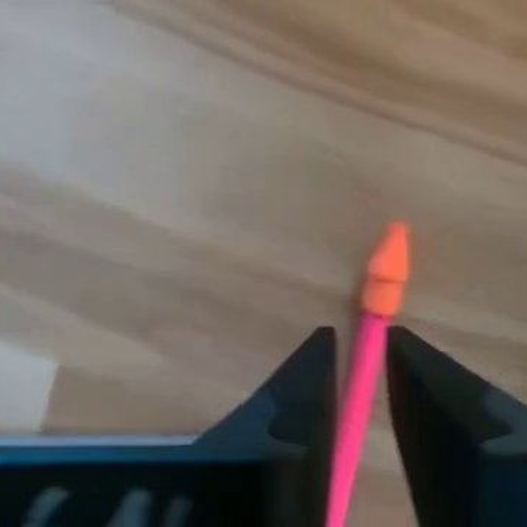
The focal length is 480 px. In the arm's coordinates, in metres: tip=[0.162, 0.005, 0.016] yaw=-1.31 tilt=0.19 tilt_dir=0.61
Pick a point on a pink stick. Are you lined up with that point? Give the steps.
Pink stick: pixel (372, 331)
Spot straight below the gripper: (364, 308)
Gap right in the image ≈ 0.002 m
Gap up in the image ≈ -0.007 m
Image right, in the arm's axes = (cos(yaw), sin(yaw)) = (cos(-1.31), sin(-1.31)) = (0.258, -0.966)
Image up, in the arm's axes = (-sin(yaw), cos(yaw)) = (0.966, 0.258)
Move = gap right · image right + gap up · image up = 0.002 · (0.258, -0.966) + (-0.007) · (0.966, 0.258) = (-0.006, -0.004) m
New position = tip + move = (0.162, 0.005) + (-0.006, -0.004) = (0.156, 0.001) m
Length of the move = √((-0.006)² + (-0.004)²) = 0.007 m
Lined up (within 0.02 m)? 0.007 < 0.02, so yes
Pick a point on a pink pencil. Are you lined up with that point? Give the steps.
Pink pencil: pixel (388, 265)
Spot straight below the gripper: (364, 308)
Gap right in the image ≈ 0.007 m
Gap up in the image ≈ 0.014 m
Image right, in the arm's axes = (cos(yaw), sin(yaw)) = (cos(-1.31), sin(-1.31)) = (0.258, -0.966)
Image up, in the arm's axes = (-sin(yaw), cos(yaw)) = (0.966, 0.258)
Move = gap right · image right + gap up · image up = 0.007 · (0.258, -0.966) + 0.014 · (0.966, 0.258) = (0.015, -0.003) m
New position = tip + move = (0.162, 0.005) + (0.015, -0.003) = (0.177, 0.002) m
Length of the move = √(0.015² + (-0.003)²) = 0.015 m
Lined up (within 0.02 m)? 0.015 < 0.02, so yes
